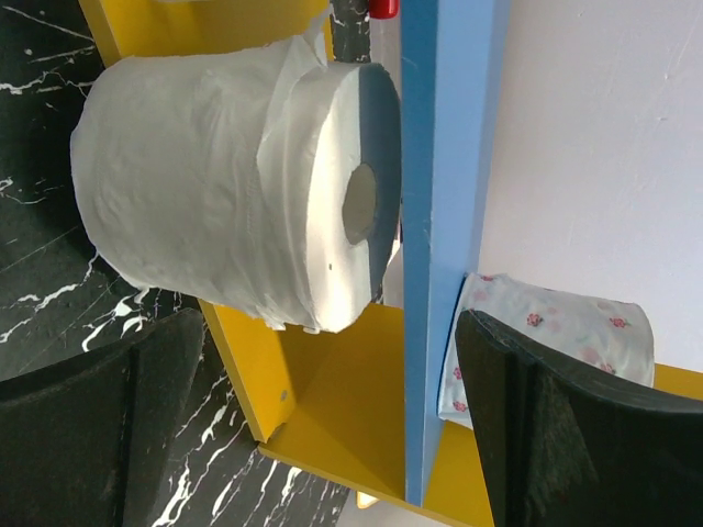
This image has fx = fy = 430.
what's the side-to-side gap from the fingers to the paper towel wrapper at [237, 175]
2.8 centimeters to the left
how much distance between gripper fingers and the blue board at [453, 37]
~10.3 centimeters
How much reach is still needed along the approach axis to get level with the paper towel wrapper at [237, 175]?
~2.9 centimeters
